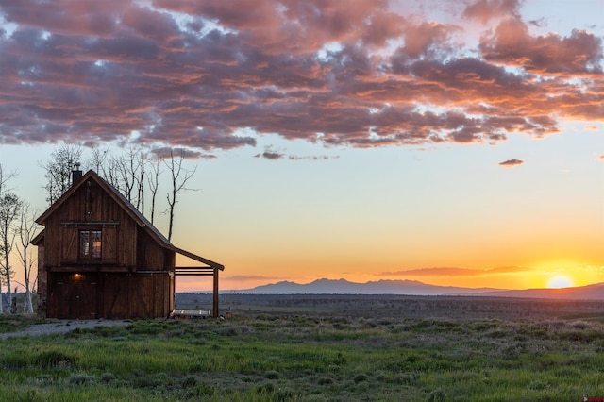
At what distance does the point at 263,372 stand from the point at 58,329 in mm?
16590

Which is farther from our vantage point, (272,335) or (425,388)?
(272,335)

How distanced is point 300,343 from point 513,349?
815cm

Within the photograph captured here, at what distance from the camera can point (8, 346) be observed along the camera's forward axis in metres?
23.1

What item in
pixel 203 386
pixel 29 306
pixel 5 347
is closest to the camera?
pixel 203 386

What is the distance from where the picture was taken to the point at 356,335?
101ft

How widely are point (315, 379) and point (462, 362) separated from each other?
17.0 feet

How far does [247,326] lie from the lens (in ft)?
116

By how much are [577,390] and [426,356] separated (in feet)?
25.2

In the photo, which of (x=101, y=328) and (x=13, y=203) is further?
(x=13, y=203)

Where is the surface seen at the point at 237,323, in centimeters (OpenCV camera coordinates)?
(-337, 636, 3794)

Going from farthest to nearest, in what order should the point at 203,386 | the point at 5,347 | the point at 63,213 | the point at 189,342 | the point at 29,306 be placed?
the point at 29,306
the point at 63,213
the point at 189,342
the point at 5,347
the point at 203,386

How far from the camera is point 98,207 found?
4128 cm

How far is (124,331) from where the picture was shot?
31.1 meters

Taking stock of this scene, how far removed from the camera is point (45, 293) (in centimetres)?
4259

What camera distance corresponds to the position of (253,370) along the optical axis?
771 inches

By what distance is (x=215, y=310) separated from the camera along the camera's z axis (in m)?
43.5

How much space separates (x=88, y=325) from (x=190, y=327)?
5.44m

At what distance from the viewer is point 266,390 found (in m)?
16.0

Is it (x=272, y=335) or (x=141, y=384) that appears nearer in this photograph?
(x=141, y=384)

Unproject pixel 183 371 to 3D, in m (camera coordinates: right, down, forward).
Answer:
(-3.12, 4.49, 19.22)

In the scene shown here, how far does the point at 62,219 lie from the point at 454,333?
2260 centimetres

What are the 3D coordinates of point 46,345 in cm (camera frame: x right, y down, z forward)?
(-801, 454, 2286)
